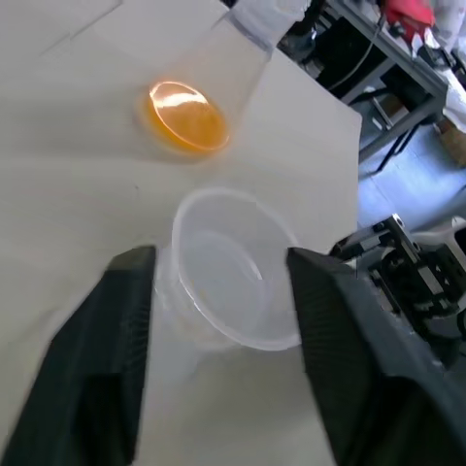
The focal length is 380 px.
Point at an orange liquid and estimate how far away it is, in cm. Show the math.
Location: (186, 120)
Edge pixels: (146, 96), (226, 141)
Span in the image = √((226 − 146)² + (141 − 96)²) = 92 px
Real span ≈ 9.4 cm
Distance = focal length × real span ÷ span in the image = 380 × 9.4 ÷ 92 = 38.8 cm
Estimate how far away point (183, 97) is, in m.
0.403
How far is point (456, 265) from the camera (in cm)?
24.9
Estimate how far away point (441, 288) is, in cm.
25.7
